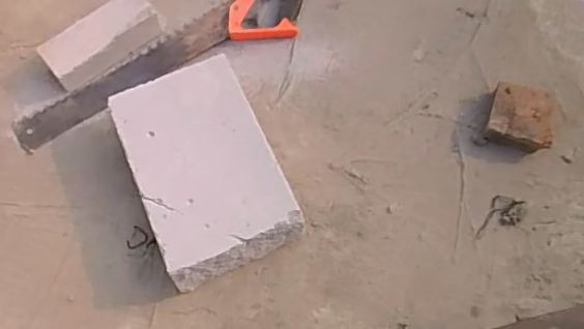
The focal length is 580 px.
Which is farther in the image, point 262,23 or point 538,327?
point 262,23

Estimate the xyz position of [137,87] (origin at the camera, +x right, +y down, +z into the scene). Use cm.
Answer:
(-24.5, -12.2, 92.3)

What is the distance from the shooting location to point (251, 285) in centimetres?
85.5

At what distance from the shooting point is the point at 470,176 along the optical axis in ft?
2.98

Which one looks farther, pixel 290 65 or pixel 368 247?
pixel 290 65

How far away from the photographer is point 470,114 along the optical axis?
94.6 centimetres

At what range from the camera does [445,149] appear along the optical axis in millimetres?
929

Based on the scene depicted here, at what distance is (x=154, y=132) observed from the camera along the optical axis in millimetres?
887

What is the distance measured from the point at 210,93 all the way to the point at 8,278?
0.41 metres

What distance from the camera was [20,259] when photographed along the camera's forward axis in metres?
0.89

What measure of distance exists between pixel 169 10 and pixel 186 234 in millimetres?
488

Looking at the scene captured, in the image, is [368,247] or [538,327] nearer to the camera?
[538,327]

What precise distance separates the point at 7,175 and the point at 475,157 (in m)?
0.75

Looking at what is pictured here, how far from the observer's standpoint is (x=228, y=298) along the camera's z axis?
84.8 centimetres

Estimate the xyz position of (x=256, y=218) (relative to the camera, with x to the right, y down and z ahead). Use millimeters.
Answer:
(-50, 76, 811)

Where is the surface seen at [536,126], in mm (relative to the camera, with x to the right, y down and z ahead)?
(376, -58, 894)

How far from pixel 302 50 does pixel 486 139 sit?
0.34 meters

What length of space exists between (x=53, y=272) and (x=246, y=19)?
0.53 m

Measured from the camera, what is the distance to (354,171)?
0.92 meters

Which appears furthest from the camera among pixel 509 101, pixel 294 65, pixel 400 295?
pixel 294 65

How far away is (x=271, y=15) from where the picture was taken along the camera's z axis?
41.19 inches

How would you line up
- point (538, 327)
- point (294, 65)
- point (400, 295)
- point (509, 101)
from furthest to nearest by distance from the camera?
point (294, 65) > point (509, 101) > point (400, 295) > point (538, 327)

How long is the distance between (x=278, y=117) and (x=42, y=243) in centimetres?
42.0
